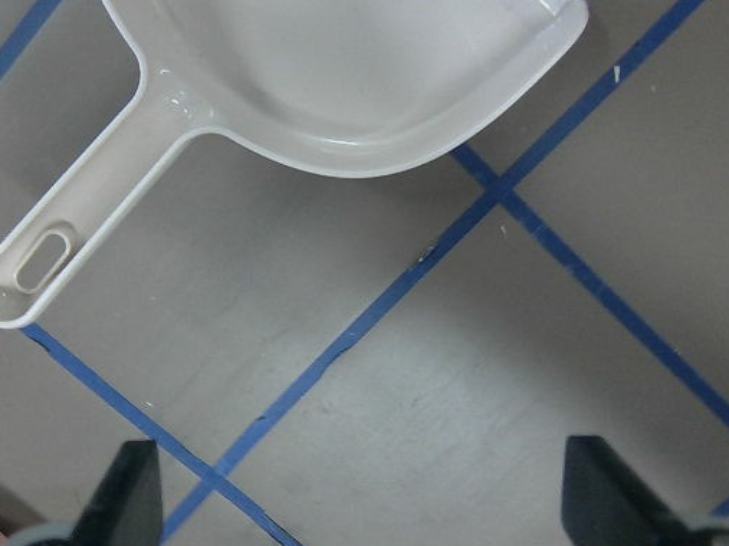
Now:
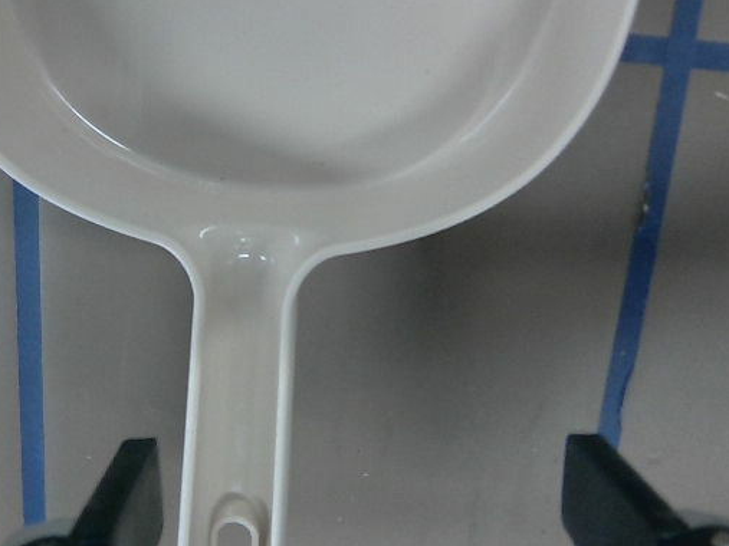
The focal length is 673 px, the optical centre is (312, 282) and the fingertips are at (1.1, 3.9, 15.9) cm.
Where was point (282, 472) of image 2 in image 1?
[111, 231]
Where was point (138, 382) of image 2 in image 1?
[54, 136]
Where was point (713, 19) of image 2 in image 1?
[528, 185]
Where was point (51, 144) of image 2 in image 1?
out of view
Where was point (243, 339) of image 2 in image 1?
[139, 146]
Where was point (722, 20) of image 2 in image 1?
[531, 188]
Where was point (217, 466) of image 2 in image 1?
[71, 202]
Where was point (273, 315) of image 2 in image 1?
[167, 143]
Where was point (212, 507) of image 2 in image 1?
[52, 221]
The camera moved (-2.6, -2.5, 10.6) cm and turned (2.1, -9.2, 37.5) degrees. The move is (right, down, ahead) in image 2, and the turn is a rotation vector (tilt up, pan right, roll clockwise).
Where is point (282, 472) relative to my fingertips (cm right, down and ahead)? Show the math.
Match in image 1: (111, 231)
Lens distortion: small
Corrected for the turn = (111, 231) rotated by (-2.1, 9.2, -37.5) degrees = (235, 350)
Shift in y = 350 - 472 = -122 px
Pixels from centre = 350 - 282 = 68 px
Depth = (focal length * move down - pixels from centre * move ahead) / shift = (673 * (-2.5) - 68 * 10.6) / (-122) = (-1682.5 - 720.8) / (-122) = -2403.3 / (-122) = 19.7 cm
Right of the camera = (x - centre x) * depth / focal length = (282 - 312) * 19.7 / 673 = -0.9 cm
Down from the camera = (y - centre y) * depth / focal length = (472 - 282) * 19.7 / 673 = 5.6 cm
From the fingertips = (right, down, depth) - fingertips = (-0.9, 5.6, 19.7) - (1.1, 3.9, 15.9) = (-2.0, 1.7, 3.8) cm
If I closed now, would that point be between the fingertips? no
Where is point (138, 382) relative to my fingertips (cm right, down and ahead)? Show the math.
Match in image 1: (54, 136)
Lens distortion: small
Corrected for the turn = (54, 136) rotated by (-2.1, 9.2, -37.5) degrees = (140, 310)
Shift in y = 310 - 382 = -72 px
Pixels from centre = 310 - 282 = 28 px
Depth = (focal length * move down - pixels from centre * move ahead) / shift = (673 * (-2.5) - 28 * 10.6) / (-72) = (-1682.5 - 296.8) / (-72) = -1979.3 / (-72) = 27.5 cm
Right of the camera = (x - centre x) * depth / focal length = (138 - 312) * 27.5 / 673 = -7.1 cm
Down from the camera = (y - centre y) * depth / focal length = (382 - 282) * 27.5 / 673 = 4.1 cm
From the fingertips = (right, down, depth) - fingertips = (-7.1, 4.1, 27.5) - (1.1, 3.9, 15.9) = (-8.2, 0.2, 11.6) cm
If I closed now, would that point be between the fingertips? no
